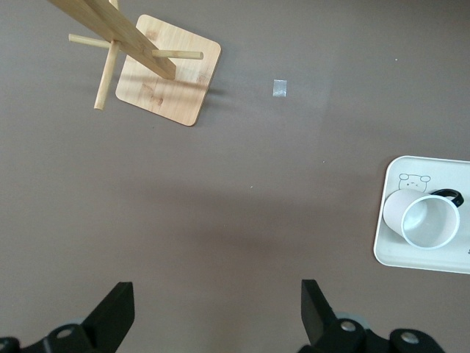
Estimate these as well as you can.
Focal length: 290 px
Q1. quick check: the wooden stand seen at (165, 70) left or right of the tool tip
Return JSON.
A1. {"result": "left"}

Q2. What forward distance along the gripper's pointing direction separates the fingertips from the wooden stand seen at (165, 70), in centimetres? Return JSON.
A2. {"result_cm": 32.3}

